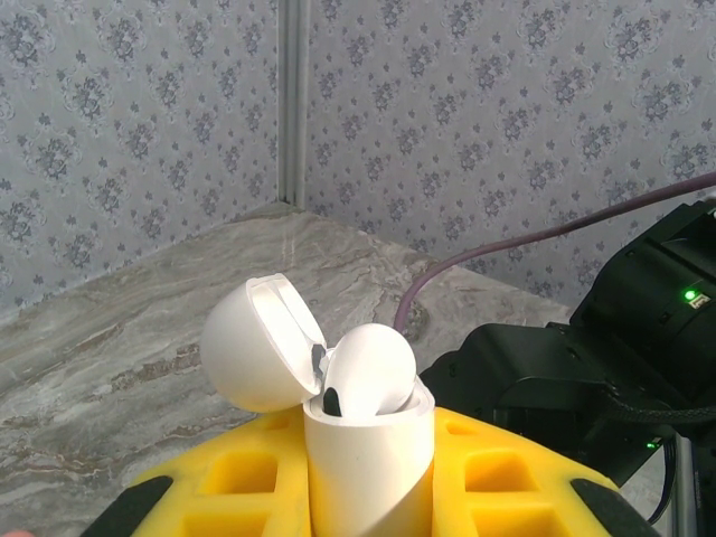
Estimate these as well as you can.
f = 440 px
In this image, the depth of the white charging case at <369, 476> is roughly 62mm.
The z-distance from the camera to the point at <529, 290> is 758mm.
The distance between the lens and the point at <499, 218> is 737mm.
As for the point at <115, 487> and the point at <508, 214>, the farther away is the point at <508, 214>.
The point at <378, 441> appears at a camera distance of 60mm.
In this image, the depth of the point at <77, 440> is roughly 393mm.
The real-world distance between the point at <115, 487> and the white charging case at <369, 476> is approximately 390mm.
